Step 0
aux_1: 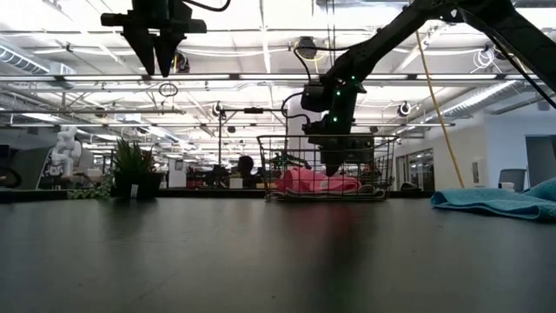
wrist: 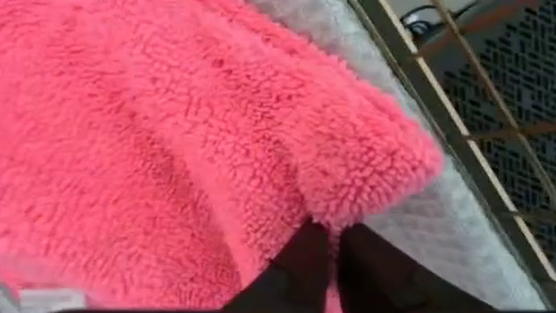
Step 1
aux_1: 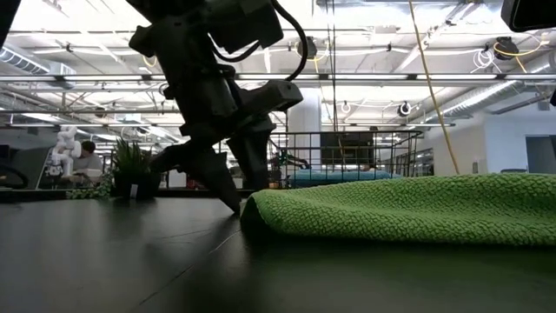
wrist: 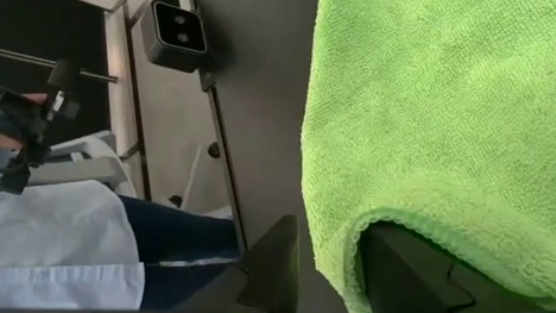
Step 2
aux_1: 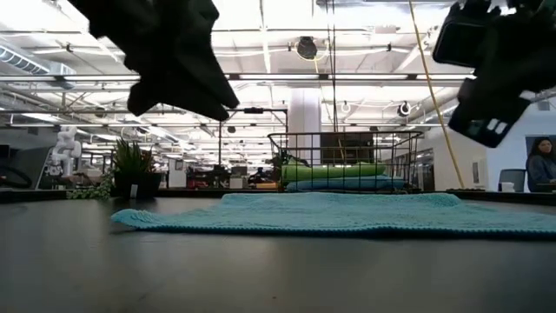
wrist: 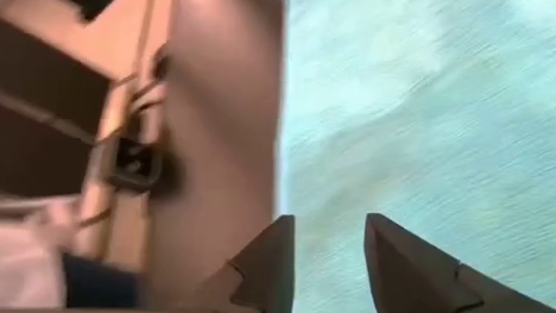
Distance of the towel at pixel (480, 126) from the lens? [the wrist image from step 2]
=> Around 184 mm.
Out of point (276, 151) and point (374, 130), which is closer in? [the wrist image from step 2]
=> Point (374, 130) is closest.
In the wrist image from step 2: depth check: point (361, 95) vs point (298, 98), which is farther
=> Point (298, 98) is more distant.
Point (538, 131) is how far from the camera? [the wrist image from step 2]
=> Looks like 165 mm.
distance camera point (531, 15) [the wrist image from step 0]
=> Looks like 434 mm.
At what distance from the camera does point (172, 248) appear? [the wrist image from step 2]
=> 304 mm from the camera.
